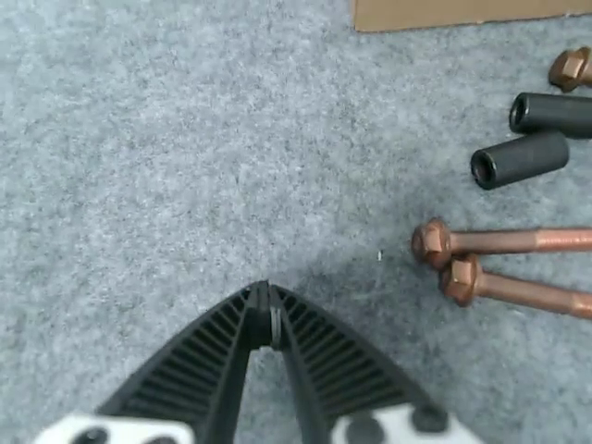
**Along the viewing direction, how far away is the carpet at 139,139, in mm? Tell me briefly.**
Somewhere near 201 mm.

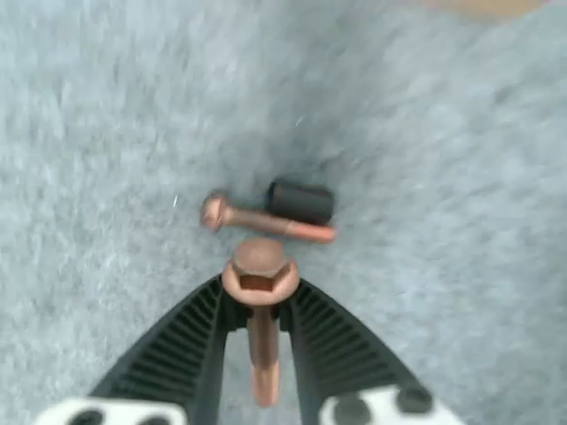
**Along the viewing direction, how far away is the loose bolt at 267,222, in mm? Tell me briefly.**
Somewhere near 210 mm.

